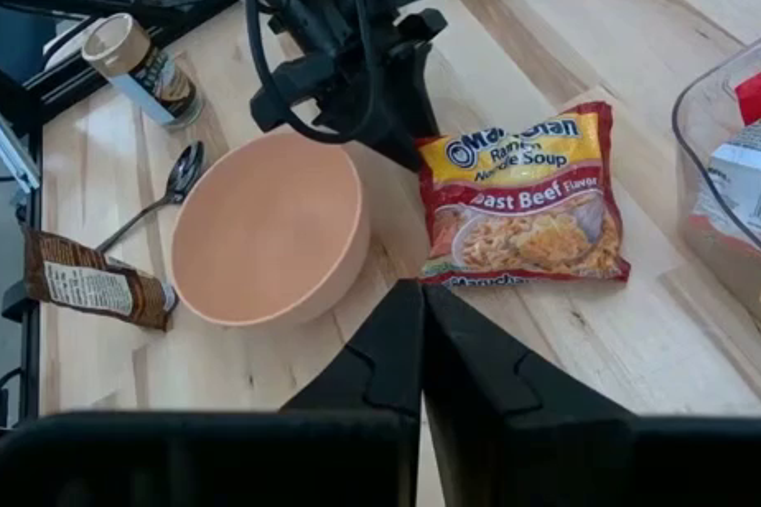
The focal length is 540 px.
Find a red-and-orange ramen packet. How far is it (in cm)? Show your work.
Position in the image: (524, 218)
Edges: (421, 197), (609, 191)
Size in the image = √((609 − 421)² + (197 − 191)²) = 188 px
True size ≈ 12.2 cm
Distance = focal length × true size / size in the image = 540 × 12.2 / 188 = 35.0 cm
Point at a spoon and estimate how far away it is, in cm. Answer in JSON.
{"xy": [191, 162], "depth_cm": 49.8}
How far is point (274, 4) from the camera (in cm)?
35.2
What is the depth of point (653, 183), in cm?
35.6
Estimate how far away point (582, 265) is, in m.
0.32
